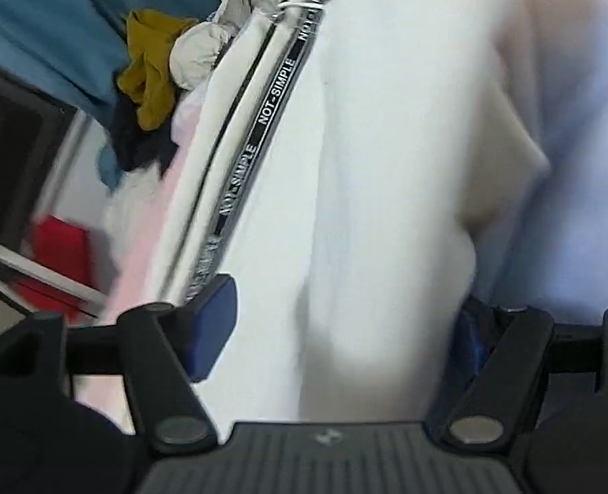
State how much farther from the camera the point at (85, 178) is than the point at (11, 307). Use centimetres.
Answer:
29.4
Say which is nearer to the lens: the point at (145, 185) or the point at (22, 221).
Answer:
point at (145, 185)
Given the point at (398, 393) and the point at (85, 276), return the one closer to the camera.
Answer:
point at (398, 393)
